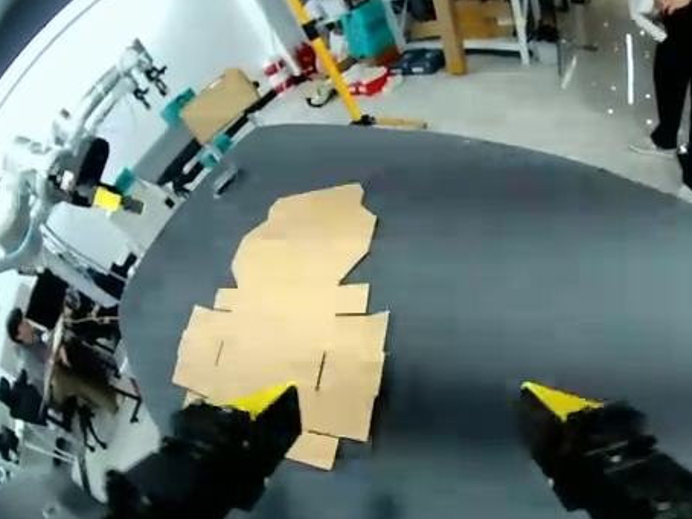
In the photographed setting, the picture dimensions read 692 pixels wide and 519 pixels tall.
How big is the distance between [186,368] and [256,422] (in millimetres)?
474

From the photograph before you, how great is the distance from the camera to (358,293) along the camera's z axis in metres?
0.386

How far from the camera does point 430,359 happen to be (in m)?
0.303

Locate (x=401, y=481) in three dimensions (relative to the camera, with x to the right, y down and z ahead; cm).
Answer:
(4.3, 21.1, 24.8)

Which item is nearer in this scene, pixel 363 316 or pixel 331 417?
pixel 331 417

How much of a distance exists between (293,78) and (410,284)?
3.717 metres

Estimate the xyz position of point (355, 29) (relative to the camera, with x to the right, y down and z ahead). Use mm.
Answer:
(-15, -1919, 2185)

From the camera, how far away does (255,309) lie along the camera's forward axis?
1.503ft

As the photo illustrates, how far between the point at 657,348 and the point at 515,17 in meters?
2.413

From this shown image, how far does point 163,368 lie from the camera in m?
0.504

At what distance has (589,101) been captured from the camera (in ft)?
4.401

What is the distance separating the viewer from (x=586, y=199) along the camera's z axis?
1.012 feet

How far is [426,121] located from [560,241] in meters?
1.782

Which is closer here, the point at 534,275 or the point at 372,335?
the point at 534,275

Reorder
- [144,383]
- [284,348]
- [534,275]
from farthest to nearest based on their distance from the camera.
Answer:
[144,383] → [284,348] → [534,275]

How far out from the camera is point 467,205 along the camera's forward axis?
1.269 feet

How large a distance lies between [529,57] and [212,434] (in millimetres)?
2763

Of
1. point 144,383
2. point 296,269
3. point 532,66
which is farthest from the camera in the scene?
point 532,66

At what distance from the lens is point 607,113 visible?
4.045ft

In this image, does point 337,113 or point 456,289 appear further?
point 337,113

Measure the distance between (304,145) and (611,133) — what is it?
5.264ft

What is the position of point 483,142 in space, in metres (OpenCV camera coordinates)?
(0.208, -0.184, 0.439)

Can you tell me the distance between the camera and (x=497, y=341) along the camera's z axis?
28.0 centimetres
